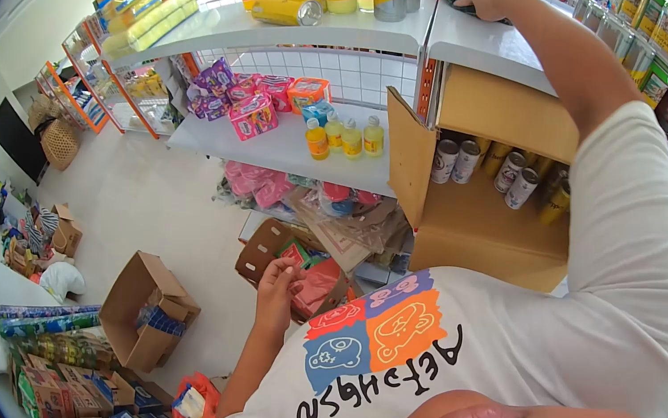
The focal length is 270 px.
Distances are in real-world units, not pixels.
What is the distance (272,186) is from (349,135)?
539 millimetres

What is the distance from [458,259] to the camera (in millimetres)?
621

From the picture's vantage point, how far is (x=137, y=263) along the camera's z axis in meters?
1.29

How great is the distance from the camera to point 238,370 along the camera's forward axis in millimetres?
378

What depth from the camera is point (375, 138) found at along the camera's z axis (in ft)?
2.14

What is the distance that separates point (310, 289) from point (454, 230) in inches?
25.20

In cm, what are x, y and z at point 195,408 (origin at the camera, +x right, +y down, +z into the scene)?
(-58.0, 78.3, 76.0)

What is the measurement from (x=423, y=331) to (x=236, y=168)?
39.12 inches

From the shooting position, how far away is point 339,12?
37.7cm

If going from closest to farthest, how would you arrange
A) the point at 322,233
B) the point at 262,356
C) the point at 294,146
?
the point at 262,356, the point at 294,146, the point at 322,233

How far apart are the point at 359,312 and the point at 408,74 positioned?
62.5 centimetres

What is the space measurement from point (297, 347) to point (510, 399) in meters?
0.23

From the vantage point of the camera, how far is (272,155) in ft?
2.80

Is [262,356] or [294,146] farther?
[294,146]

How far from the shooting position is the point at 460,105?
322 millimetres

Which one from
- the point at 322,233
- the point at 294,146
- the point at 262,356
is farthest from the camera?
the point at 322,233

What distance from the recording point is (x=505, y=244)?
0.62 meters

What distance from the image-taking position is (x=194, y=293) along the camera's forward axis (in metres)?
1.60

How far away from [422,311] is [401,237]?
0.72m

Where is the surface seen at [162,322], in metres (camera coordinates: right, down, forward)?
(-0.902, 0.575, 1.108)

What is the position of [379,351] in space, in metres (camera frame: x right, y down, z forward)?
(0.040, 0.136, 0.232)
